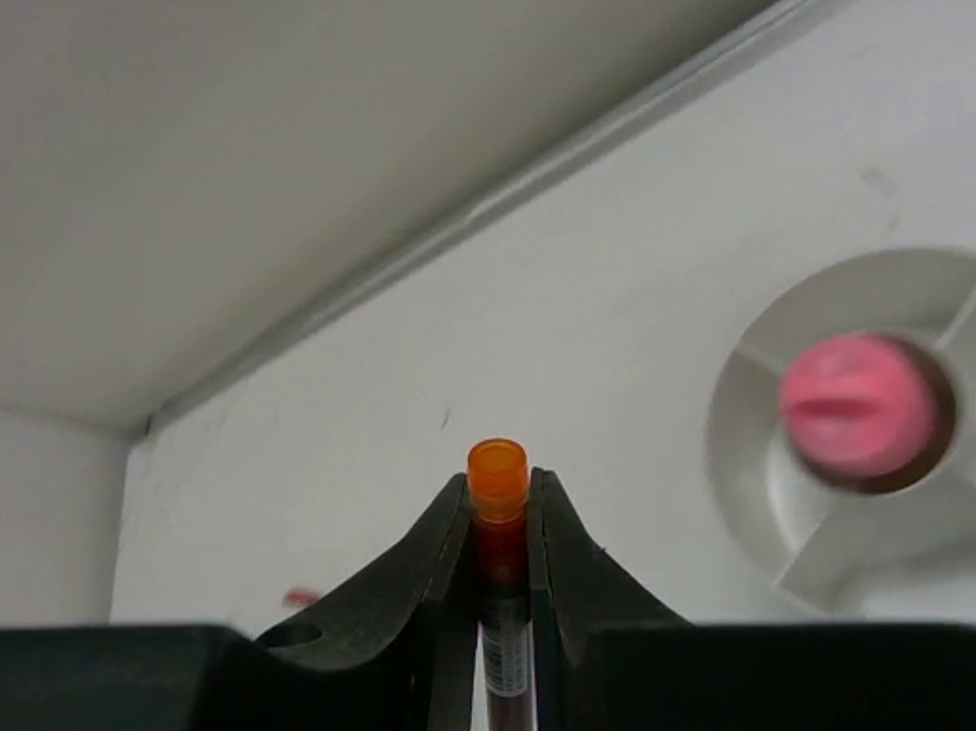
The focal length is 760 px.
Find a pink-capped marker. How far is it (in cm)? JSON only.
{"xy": [858, 404], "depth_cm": 22.8}
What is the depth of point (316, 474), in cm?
64.4
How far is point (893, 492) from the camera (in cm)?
25.3
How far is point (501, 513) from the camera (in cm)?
12.1
